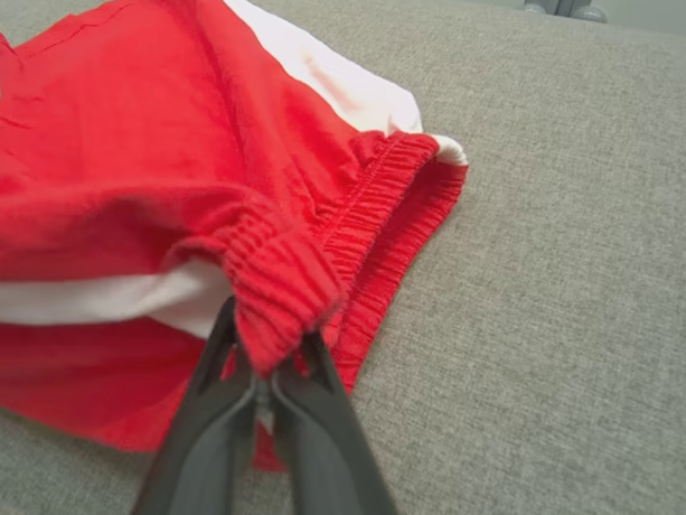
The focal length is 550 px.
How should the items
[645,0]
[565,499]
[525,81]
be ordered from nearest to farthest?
[565,499] → [525,81] → [645,0]

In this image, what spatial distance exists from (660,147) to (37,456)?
0.846ft

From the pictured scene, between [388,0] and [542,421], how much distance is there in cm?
28.0

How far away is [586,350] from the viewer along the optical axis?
178mm

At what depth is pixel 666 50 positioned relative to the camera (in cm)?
31.8

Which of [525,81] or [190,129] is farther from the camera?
[525,81]

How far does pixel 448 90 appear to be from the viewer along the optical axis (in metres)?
0.27

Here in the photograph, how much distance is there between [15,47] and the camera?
0.968ft

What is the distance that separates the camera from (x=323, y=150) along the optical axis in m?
0.20

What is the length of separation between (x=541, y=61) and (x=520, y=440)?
20.6 cm

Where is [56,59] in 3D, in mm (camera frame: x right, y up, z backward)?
(-148, 104, -267)

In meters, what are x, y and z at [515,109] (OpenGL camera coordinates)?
(0.074, 0.065, -0.259)

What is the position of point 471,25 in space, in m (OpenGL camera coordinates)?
(0.071, 0.131, -0.328)

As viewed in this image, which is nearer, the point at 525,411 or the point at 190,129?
the point at 525,411

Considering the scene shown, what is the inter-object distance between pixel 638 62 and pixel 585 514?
23.8cm

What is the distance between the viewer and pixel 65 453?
0.503 ft

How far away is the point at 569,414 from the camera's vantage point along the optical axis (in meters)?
0.17

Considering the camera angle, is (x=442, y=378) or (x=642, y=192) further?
(x=642, y=192)

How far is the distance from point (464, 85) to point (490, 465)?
18.0 centimetres

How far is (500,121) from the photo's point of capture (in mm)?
252

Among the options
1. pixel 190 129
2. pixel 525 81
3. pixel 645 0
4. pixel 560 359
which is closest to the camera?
pixel 560 359

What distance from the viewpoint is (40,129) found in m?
0.23

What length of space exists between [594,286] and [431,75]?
13.4 cm
